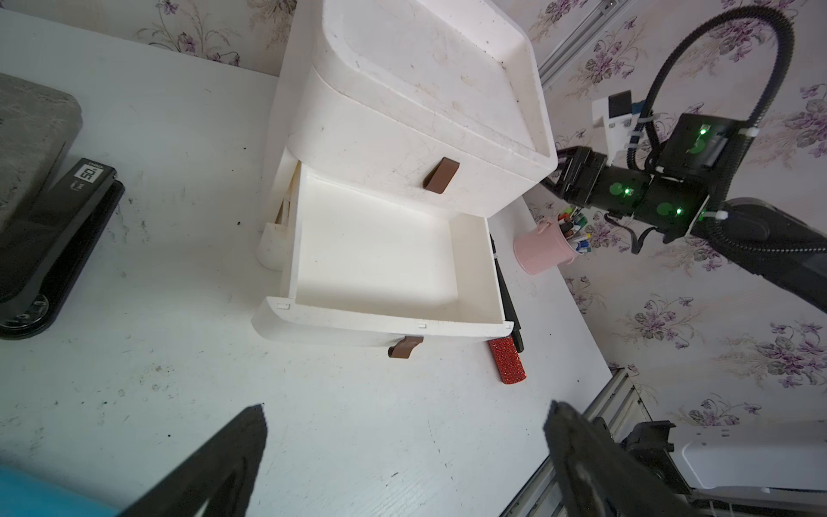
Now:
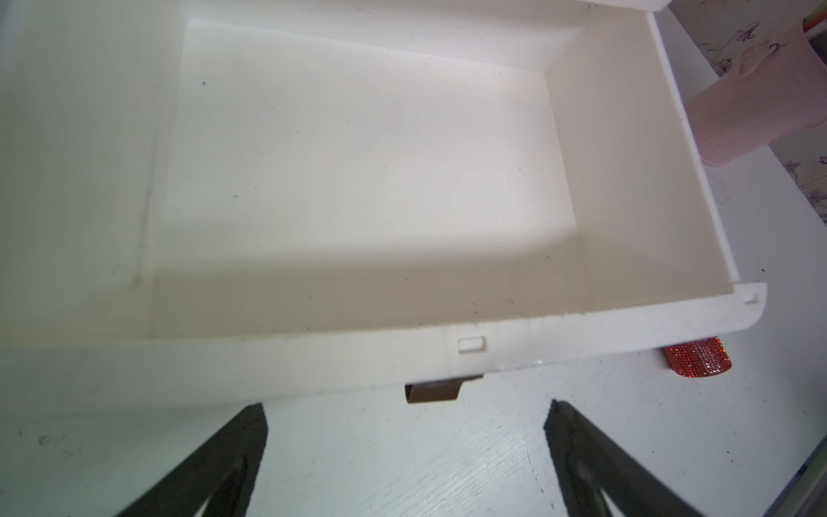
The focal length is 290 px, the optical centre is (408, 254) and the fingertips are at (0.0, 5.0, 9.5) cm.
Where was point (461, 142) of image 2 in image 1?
[413, 251]
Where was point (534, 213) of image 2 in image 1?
[440, 287]
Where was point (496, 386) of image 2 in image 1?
[414, 381]
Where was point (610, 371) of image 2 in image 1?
[472, 380]
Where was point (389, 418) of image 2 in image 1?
[356, 393]
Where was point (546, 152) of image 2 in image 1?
[448, 261]
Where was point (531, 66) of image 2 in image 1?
[443, 217]
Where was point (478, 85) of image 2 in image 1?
[422, 226]
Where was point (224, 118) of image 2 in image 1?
[316, 226]
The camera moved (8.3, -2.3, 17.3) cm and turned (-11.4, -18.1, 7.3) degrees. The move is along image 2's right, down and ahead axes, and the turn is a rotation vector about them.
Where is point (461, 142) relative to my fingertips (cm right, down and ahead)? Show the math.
Match in image 1: (413, 251)
Lens distortion: small
Corrected for the turn = (413, 251) rotated by (11.4, 18.1, -7.3) degrees = (505, 183)
Disparity in x = 505 − 461 = 44 px
Pixels from centre = 505 − 408 = 97 px
Depth = (focal length × move right − pixels from centre × move ahead) / disparity = (290 × 8.3 − 97 × 17.3) / 44 = (2407 − 1678.1) / 44 = 728.9 / 44 = 16.6 cm
Right of the camera ≈ 3.0 cm
Down from the camera ≈ -6.0 cm
Offset = (right, down, depth) − fingertips = (3.0, -6.0, 16.6) − (0.0, 5.0, 9.5) = (3.0, -11.0, 7.1) cm
Between the fingers? no
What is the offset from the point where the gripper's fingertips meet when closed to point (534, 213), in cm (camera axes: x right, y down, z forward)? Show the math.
Match in image 1: (440, 287)
Lens distortion: small
Corrected for the turn = (440, 287) rotated by (11.4, 18.1, -7.3) degrees = (540, 218)
Disparity in x = 540 − 534 = 6 px, too small to triangulate
Depth by eye ≈ 18.3 cm
Right of the camera ≈ 7.9 cm
Down from the camera ≈ -2.4 cm
Offset = (right, down, depth) − fingertips = (7.9, -2.4, 18.3) − (0.0, 5.0, 9.5) = (7.9, -7.4, 8.8) cm
Between the fingers? no
